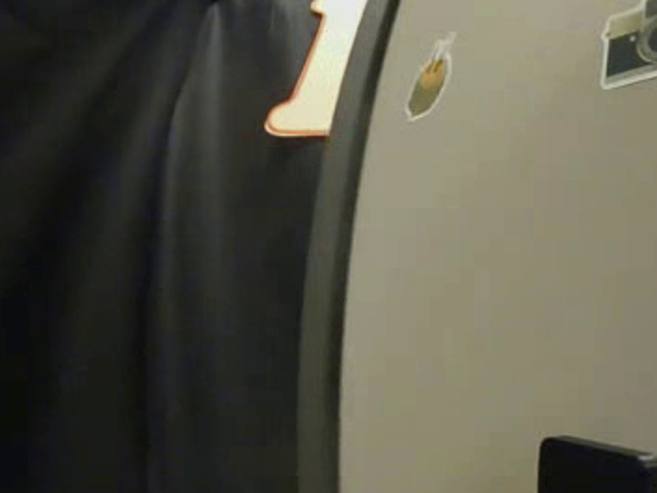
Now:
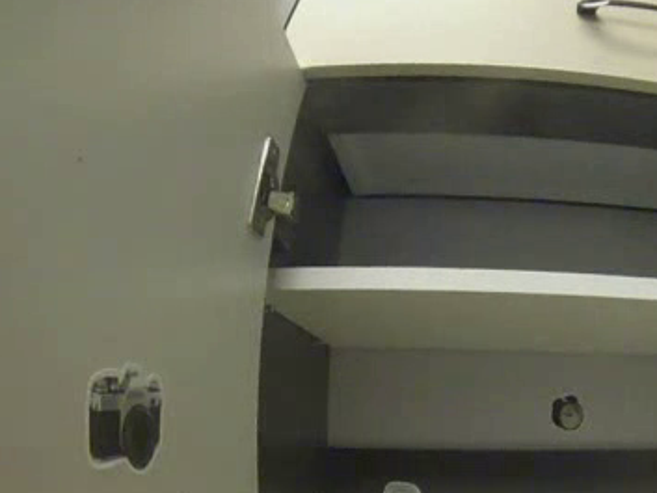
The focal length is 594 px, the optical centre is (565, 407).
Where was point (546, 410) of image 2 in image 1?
hidden
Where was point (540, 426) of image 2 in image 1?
hidden
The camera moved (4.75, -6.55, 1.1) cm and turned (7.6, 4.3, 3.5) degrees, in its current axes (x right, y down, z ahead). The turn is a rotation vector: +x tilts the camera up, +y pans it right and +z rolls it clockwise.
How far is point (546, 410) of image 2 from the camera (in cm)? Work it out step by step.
Match in image 1: hidden, so can't triangulate
Estimated depth ≈ 59.1 cm
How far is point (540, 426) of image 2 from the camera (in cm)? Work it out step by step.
Match in image 1: hidden, so can't triangulate
Estimated depth ≈ 58.9 cm
